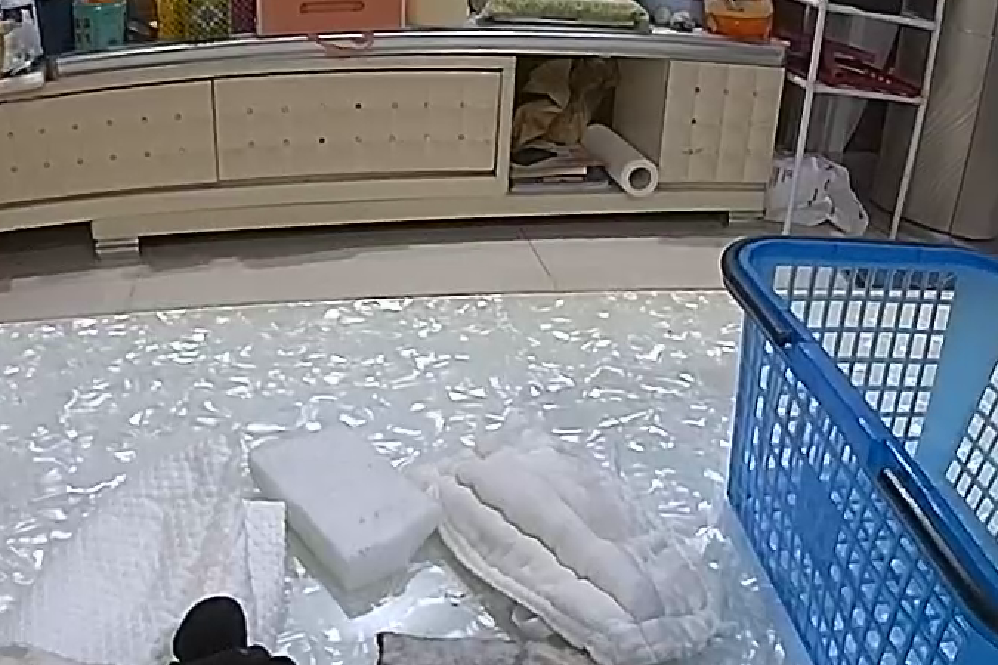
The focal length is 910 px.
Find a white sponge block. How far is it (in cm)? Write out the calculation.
Location: (345, 506)
Endpoints: (296, 538), (395, 465)
Apparent size = sqrt((395 - 296)^2 + (538 - 465)^2) = 123 px
True size: about 5.9 cm
Distance from the camera = focal length * true size / apparent size = 910 * 5.9 / 123 = 43.7 cm
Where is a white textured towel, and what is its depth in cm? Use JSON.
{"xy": [145, 572], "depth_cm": 34.5}
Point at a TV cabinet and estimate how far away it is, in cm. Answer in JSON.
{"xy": [323, 144], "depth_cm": 161.9}
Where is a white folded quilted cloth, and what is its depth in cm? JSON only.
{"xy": [574, 550], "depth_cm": 38.1}
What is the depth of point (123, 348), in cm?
55.3
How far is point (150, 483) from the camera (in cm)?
38.2
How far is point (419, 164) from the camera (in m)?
1.689
